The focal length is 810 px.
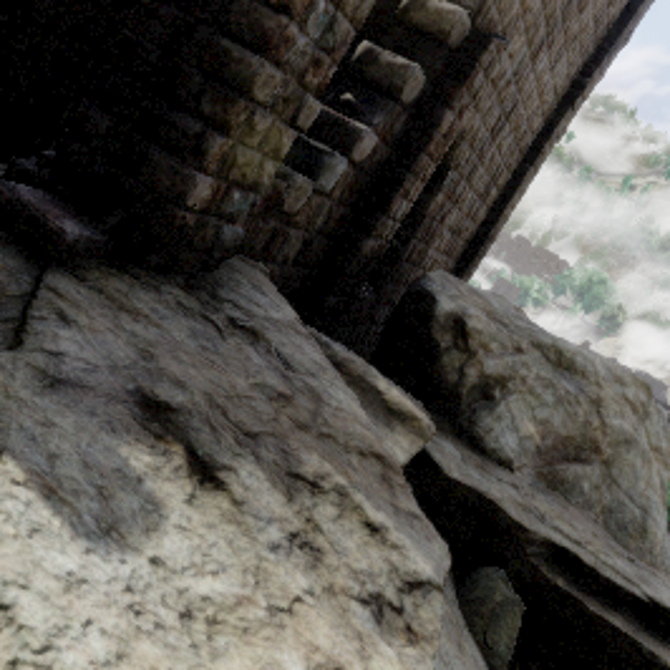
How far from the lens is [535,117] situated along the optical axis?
1831cm

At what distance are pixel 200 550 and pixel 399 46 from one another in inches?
328

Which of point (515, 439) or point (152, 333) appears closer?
point (152, 333)

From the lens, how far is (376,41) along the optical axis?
11.4 metres

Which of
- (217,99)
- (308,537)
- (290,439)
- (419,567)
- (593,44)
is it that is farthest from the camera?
(593,44)

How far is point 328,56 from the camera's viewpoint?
6.78 meters

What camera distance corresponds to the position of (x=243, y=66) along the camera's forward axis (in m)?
5.89

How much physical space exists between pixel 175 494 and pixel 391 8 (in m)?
9.35

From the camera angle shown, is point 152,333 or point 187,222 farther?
point 187,222

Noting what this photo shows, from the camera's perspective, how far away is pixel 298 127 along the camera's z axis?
6.96m

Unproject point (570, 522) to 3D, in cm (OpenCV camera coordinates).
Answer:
(286, 230, 1121)

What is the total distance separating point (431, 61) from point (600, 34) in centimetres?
1027

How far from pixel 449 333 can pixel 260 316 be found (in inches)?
204

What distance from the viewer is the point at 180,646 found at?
303 cm

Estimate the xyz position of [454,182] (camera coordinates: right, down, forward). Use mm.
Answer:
(2169, -2905, 15539)

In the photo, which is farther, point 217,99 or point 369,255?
point 369,255

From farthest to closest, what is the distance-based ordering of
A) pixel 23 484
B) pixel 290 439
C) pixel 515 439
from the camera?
pixel 515 439
pixel 290 439
pixel 23 484

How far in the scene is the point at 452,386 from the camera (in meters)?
11.4

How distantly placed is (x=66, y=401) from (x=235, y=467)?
3.23 feet

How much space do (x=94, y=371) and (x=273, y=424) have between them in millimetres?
1234

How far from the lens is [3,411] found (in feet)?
11.6

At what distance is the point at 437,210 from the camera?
615 inches

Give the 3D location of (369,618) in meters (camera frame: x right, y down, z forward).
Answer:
(0.13, 1.37, 4.22)
